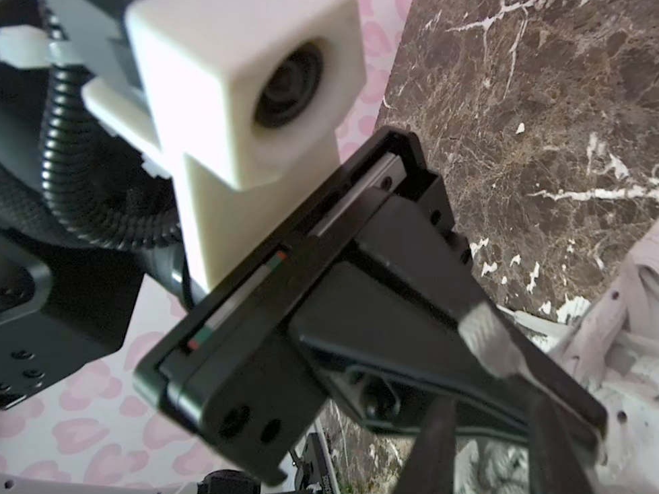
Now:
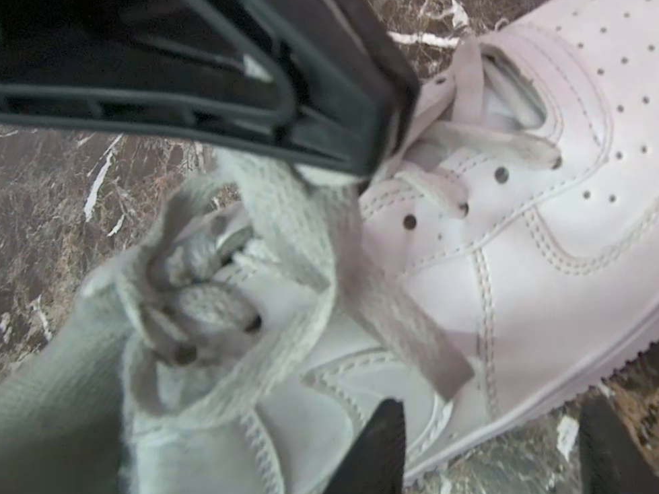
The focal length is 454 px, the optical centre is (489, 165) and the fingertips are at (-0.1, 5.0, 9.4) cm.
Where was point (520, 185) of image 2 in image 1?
out of view
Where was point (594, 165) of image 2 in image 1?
out of view
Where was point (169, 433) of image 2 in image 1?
out of view
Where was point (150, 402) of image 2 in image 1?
out of view
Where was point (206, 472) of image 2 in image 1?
out of view
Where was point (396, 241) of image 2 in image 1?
[616, 433]
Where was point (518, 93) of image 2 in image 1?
out of view
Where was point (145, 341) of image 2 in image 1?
out of view
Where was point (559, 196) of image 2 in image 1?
out of view
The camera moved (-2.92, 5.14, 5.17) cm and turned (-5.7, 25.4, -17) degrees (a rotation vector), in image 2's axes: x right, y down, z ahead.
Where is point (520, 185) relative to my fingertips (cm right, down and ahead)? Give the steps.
Same point in image 1: out of view, so can't triangulate
Estimated depth ≈ 11.6 cm
Right of the camera = (x − centre x) × depth / focal length = (520 − 489) × 11.6 / 454 = 0.8 cm
Down from the camera = (y − centre y) × depth / focal length = (185 − 165) × 11.6 / 454 = 0.5 cm
From the fingertips = (right, down, depth) − fingertips = (0.8, 0.5, 11.6) − (-0.1, 5.0, 9.4) = (0.9, -4.5, 2.2) cm
Is that point where the fingertips would close? no
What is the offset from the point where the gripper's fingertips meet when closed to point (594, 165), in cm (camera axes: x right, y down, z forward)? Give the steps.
Same point in image 1: out of view, so can't triangulate
Estimated depth ≈ 11.4 cm
Right of the camera = (x − centre x) × depth / focal length = (594 − 489) × 11.4 / 454 = 2.6 cm
Down from the camera = (y − centre y) × depth / focal length = (165 − 165) × 11.4 / 454 = 0.0 cm
From the fingertips = (right, down, depth) − fingertips = (2.6, 0.0, 11.4) − (-0.1, 5.0, 9.4) = (2.7, -5.0, 2.0) cm
Is that point where the fingertips would close? no
